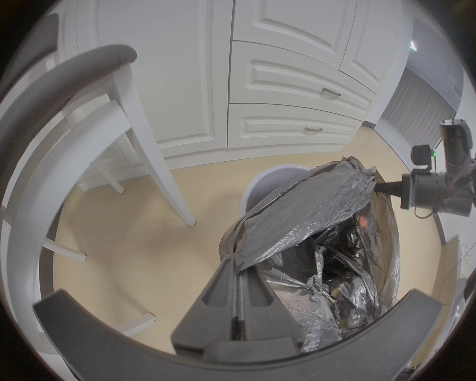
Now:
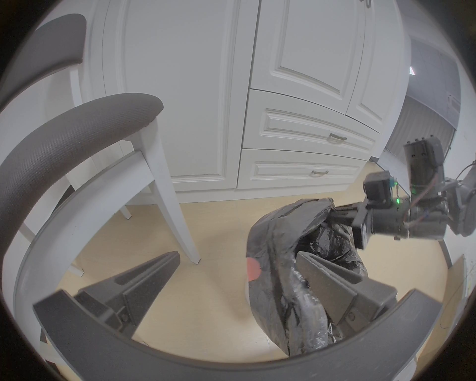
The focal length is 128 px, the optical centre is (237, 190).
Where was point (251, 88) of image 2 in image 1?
[233, 39]
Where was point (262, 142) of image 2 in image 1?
[249, 95]
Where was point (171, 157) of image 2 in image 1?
[156, 121]
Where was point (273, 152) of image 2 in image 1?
[263, 107]
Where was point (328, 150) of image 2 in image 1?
[322, 106]
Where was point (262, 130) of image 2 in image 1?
[249, 82]
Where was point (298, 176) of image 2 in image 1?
[290, 133]
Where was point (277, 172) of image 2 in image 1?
[268, 128]
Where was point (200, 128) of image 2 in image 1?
[182, 86]
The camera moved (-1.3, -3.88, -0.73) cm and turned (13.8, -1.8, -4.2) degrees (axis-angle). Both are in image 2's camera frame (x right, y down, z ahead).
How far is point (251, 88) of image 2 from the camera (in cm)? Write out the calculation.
Match in image 1: (233, 39)
Lens distortion: too large to triangulate
Depth: about 28.6 cm
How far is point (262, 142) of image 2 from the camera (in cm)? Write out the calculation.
Match in image 1: (249, 95)
Lens distortion: too large to triangulate
Depth: about 40.6 cm
